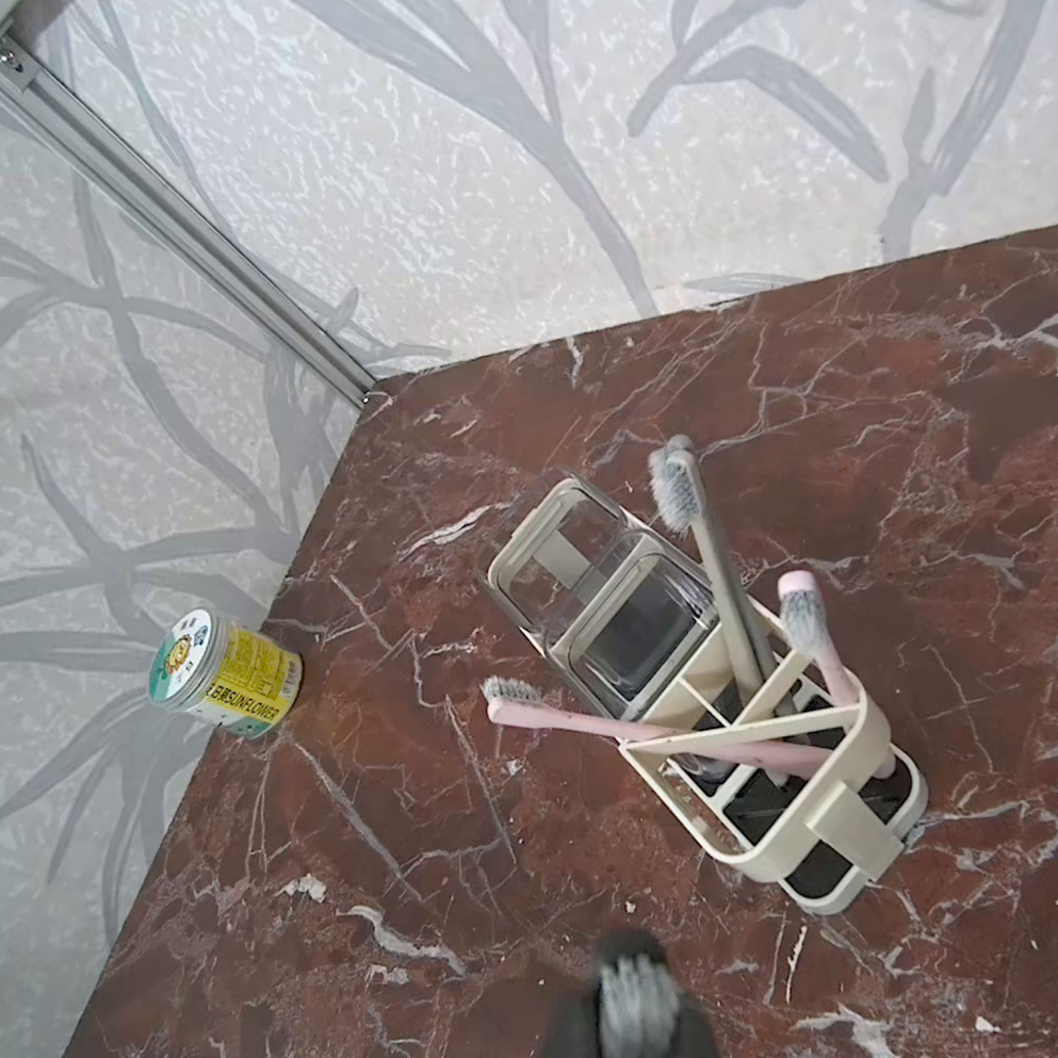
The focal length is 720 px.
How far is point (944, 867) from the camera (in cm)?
32.1
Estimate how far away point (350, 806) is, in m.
0.535
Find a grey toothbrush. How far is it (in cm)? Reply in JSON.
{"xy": [678, 477], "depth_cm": 23.3}
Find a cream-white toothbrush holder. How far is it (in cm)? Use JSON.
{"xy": [827, 814], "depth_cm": 26.1}
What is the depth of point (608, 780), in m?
0.429
